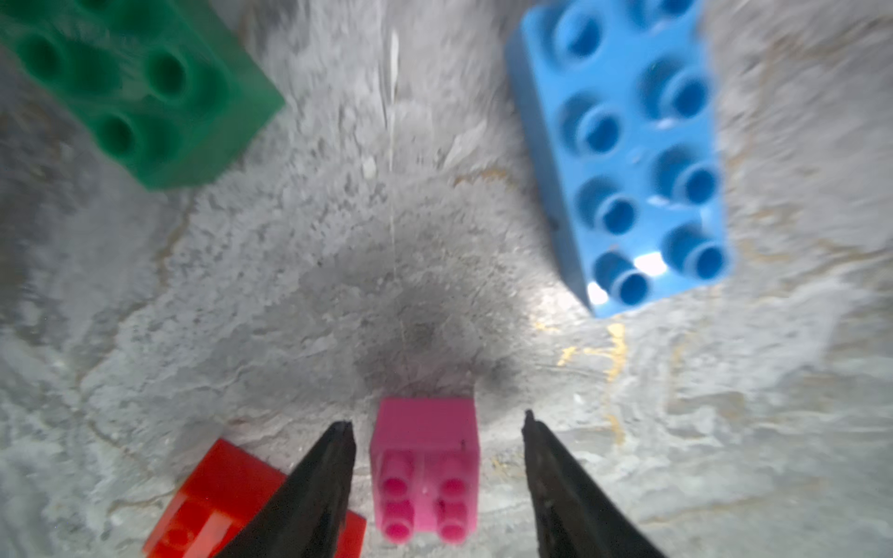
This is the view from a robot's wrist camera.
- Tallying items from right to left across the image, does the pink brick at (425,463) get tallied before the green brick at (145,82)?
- yes
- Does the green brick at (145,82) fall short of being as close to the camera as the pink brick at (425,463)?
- no
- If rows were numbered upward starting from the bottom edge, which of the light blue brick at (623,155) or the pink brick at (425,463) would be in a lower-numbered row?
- the pink brick
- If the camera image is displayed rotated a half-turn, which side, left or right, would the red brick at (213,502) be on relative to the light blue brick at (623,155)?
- right
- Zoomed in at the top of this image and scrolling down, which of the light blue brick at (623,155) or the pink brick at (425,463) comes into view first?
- the light blue brick
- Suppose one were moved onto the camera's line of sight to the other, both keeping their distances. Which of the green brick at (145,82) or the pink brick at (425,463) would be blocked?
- the pink brick
